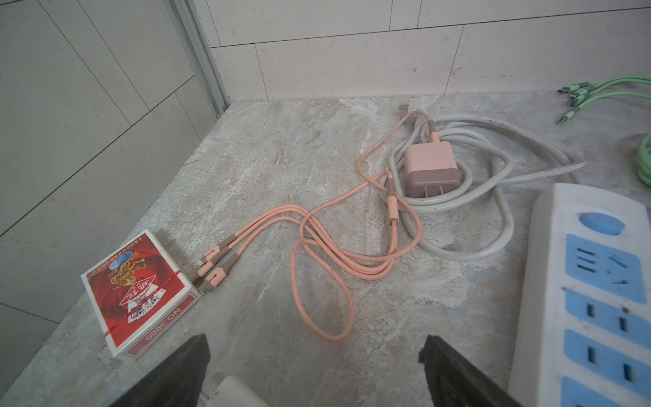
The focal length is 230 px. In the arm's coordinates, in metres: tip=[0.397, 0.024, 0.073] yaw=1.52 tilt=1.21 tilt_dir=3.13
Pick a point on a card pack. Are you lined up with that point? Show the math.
Card pack: at (140, 299)
Where the gripper would land if lowered straight down: (327, 372)
Gap right in the image ≈ -0.137 m
Gap up in the image ≈ 0.044 m
Image right, in the arm's axes = (cos(yaw), sin(yaw)) = (cos(1.52), sin(1.52)) = (0.051, 0.999)
Image up, in the arm's axes = (-sin(yaw), cos(yaw)) = (-0.999, 0.051)
Move = gap right × image right + gap up × image up = -0.137 × (0.051, 0.999) + 0.044 × (-0.999, 0.051) = (-0.051, -0.135) m
Target = tip + move = (0.397, 0.024) + (-0.051, -0.135) = (0.346, -0.111) m
Length of the move = √((-0.051)² + (-0.135)²) = 0.144 m
Lined up (within 0.02 m)? 0.144 ≥ 0.02, so no
